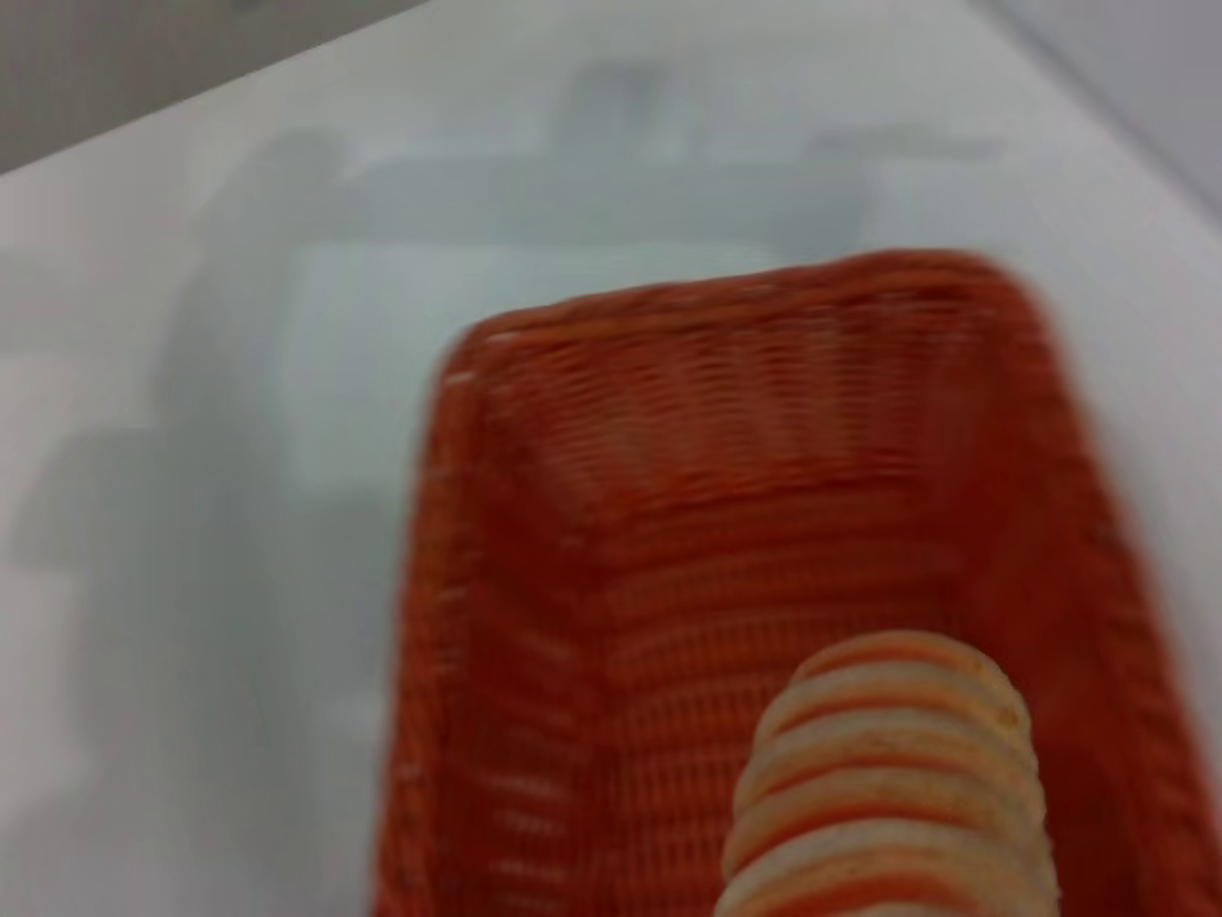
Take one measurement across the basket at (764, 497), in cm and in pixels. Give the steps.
True size ≈ 20.1 cm
Edges: (405, 584), (1140, 584)
Size in pixels = 1140 - 405 = 735 px
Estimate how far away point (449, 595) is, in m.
0.344
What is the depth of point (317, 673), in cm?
42.5
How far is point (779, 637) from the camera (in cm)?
38.4
